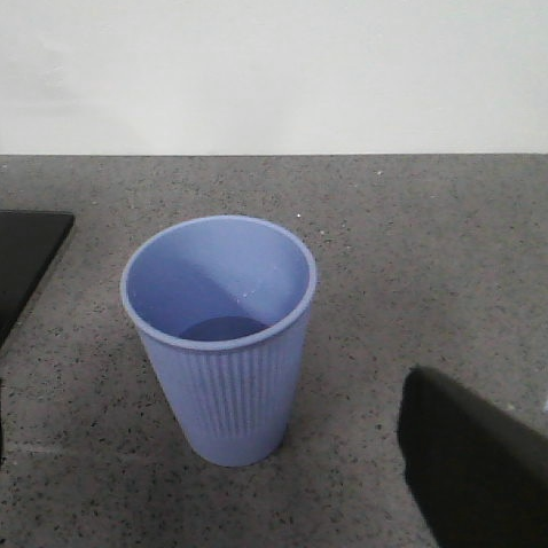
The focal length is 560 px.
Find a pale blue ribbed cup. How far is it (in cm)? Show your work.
Position in the image: (219, 287)
Edge pixels: (190, 221), (286, 427)
Size in the image = √((286 − 190)² + (427 − 221)²) = 227 px
True size ≈ 11.2 cm
Distance from the camera = focal length × true size / size in the image = 560 × 11.2 / 227 = 27.6 cm
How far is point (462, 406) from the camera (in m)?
0.087
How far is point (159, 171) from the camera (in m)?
0.507
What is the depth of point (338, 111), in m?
0.482
